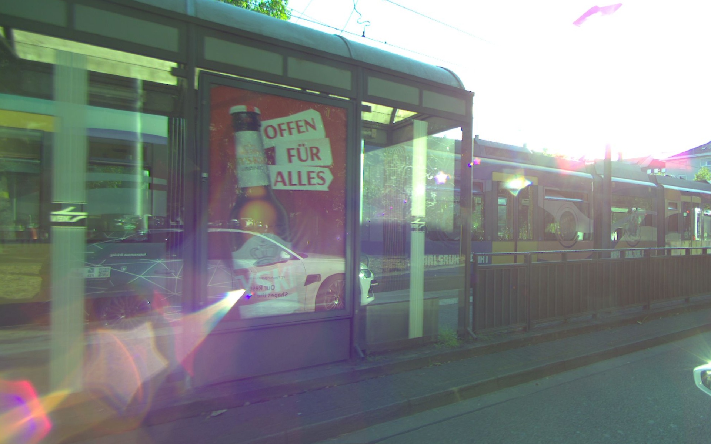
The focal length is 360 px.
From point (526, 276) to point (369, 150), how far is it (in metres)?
3.29

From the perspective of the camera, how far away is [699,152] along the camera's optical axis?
6369 centimetres

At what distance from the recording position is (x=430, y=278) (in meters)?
7.16

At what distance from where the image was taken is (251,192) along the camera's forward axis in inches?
112

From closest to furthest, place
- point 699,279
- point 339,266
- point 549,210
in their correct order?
point 339,266 → point 699,279 → point 549,210

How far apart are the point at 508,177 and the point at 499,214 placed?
0.86 m

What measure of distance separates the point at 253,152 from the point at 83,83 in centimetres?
112

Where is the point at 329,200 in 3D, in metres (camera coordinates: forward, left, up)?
(3.18, 0.25, 0.20)

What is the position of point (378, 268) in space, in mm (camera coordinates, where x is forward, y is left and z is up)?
(6650, -366, -760)

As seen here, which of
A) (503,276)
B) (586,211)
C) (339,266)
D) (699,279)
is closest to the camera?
(339,266)

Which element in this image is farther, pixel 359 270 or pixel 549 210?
pixel 549 210

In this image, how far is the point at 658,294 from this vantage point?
6130mm

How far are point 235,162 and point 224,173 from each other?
0.12 metres

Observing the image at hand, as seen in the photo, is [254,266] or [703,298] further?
[703,298]

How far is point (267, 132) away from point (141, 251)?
3061 millimetres

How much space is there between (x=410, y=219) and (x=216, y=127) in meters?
1.92

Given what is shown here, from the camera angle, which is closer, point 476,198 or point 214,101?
point 214,101

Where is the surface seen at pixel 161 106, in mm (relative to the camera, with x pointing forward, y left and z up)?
(3932, 2124, 1231)

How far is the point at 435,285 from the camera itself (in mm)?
7214

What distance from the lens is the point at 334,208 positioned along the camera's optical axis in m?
3.19

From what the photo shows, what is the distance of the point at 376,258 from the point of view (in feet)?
21.4

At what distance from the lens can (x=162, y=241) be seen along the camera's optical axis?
488 cm

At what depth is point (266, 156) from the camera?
2.88 meters
